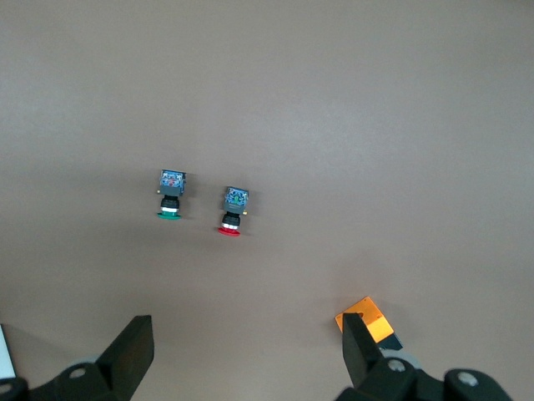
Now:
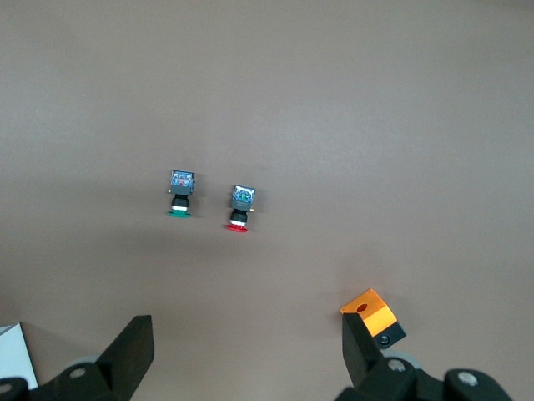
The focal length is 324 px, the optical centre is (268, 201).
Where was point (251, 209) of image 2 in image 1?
[244, 212]
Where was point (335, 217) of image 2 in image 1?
[332, 222]
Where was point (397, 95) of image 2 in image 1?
[400, 95]
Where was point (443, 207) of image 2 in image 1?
[445, 214]
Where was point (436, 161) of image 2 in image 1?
[439, 166]
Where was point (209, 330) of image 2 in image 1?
[198, 335]
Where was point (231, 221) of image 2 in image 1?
[223, 224]
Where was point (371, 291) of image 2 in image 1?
[368, 299]
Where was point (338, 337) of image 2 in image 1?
[332, 345]
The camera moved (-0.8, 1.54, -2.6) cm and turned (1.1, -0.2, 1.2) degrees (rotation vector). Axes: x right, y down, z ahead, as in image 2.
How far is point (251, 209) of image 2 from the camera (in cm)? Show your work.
Same point in image 1: (244, 212)
Lens distortion: small
Without the rotation = (244, 212) rotated by (-1.1, 0.2, -1.2) degrees = (245, 219)
Parallax in y = 219 − 209 = 10 px
Pixels from centre = 219 − 201 = 18 px
Depth = (focal length × move down − pixels from centre × move ahead) ÷ parallax = (324 × 1.54 − 18 × (-2.6)) ÷ 10 = (498.96 − (-46.8)) ÷ 10 = 545.76 ÷ 10 = 54.6 cm
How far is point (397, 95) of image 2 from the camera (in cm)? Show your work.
Same point in image 1: (400, 95)
Lens distortion: small
Without the rotation = (400, 95) rotated by (-1.1, 0.2, -1.2) degrees = (398, 99)
Parallax in y = 99 − 95 = 4 px, too small to triangulate
Estimated depth ≈ 55.6 cm
